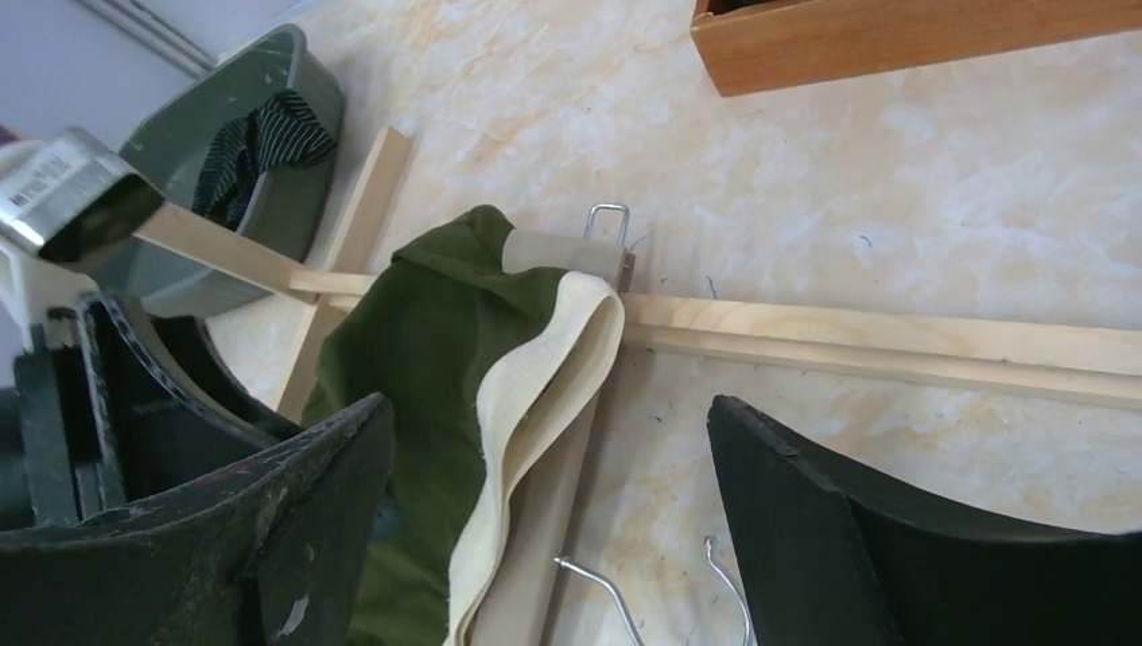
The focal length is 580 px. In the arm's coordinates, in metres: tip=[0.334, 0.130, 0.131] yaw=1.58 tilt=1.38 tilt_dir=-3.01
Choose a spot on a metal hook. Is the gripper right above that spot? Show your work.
Metal hook: pixel (601, 207)
Going straight down, the gripper lands at: (711, 489)
Offset right in the picture ≈ -0.042 m
Offset up in the picture ≈ 0.156 m
Picture right, in the arm's axes = (cos(yaw), sin(yaw)) = (cos(1.58), sin(1.58)) = (-0.009, 1.000)
Picture up, in the arm's axes = (-sin(yaw), cos(yaw)) = (-1.000, -0.009)
Move = offset right * picture right + offset up * picture up = -0.042 * (-0.009, 1.000) + 0.156 * (-1.000, -0.009) = (-0.156, -0.043) m
Goal = tip + move = (0.334, 0.130) + (-0.156, -0.043) = (0.178, 0.087) m
Distance to move = sqrt((-0.156)^2 + (-0.043)^2) = 0.162 m
Lined up (within 0.02 m)? 0.162 >= 0.02, so no
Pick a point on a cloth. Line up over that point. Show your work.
Cloth: pixel (275, 137)
Going straight down, the gripper lands at: (711, 489)
Offset right in the picture ≈ -0.269 m
Offset up in the picture ≈ 0.265 m
Picture right, in the arm's axes = (cos(yaw), sin(yaw)) = (cos(1.58), sin(1.58)) = (-0.009, 1.000)
Picture up, in the arm's axes = (-sin(yaw), cos(yaw)) = (-1.000, -0.009)
Move = offset right * picture right + offset up * picture up = -0.269 * (-0.009, 1.000) + 0.265 * (-1.000, -0.009) = (-0.263, -0.271) m
Goal = tip + move = (0.334, 0.130) + (-0.263, -0.271) = (0.071, -0.141) m
Distance to move = sqrt((-0.263)^2 + (-0.271)^2) = 0.378 m
Lined up to begin with (within 0.02 m)? 0.378 >= 0.02, so no
